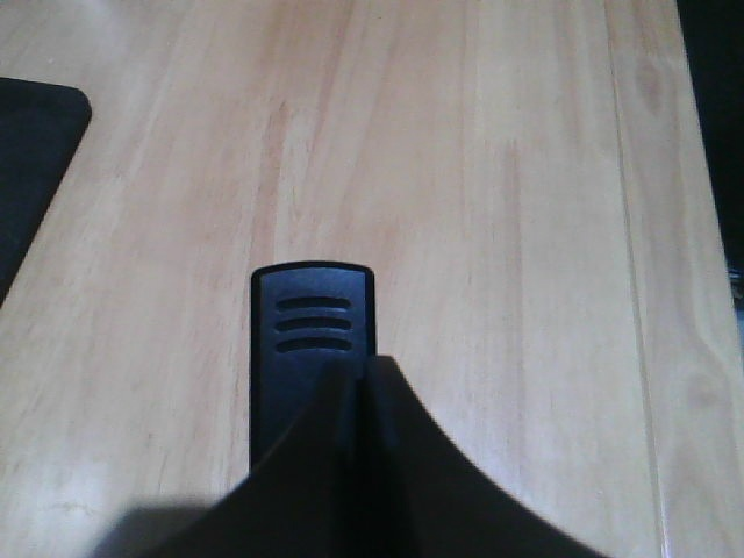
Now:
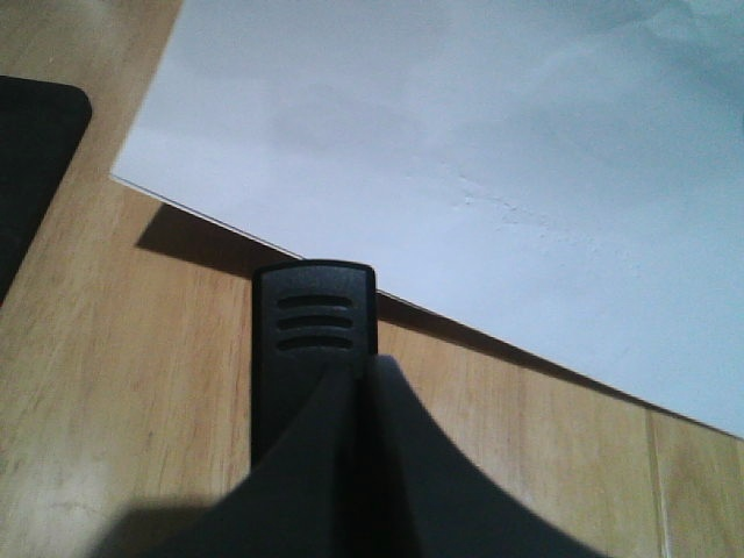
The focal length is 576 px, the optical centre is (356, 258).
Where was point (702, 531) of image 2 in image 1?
[702, 532]
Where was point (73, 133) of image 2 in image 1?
[73, 133]
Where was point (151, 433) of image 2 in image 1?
[151, 433]
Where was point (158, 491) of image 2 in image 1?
[158, 492]
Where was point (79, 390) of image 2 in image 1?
[79, 390]
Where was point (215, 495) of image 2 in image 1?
[215, 495]
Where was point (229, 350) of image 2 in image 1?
[229, 351]
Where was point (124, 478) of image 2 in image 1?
[124, 479]
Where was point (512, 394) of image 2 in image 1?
[511, 395]
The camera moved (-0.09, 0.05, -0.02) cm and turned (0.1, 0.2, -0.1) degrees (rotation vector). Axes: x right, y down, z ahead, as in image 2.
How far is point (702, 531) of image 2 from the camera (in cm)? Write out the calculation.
Match in image 1: (702, 532)
Lens distortion: small
With the camera's turn undone = (702, 532) rotated by (-0.1, -0.2, 0.1) degrees = (699, 533)
Shift in x = 699 − 702 = -3 px, too small to triangulate
Depth ≈ 19.5 cm
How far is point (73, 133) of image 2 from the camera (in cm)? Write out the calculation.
Match in image 1: (73, 133)
Lens distortion: small
With the camera's turn undone = (73, 133) rotated by (-0.1, -0.2, 0.1) degrees = (71, 133)
Shift in x = 71 − 73 = -2 px, too small to triangulate
Depth ≈ 26.4 cm
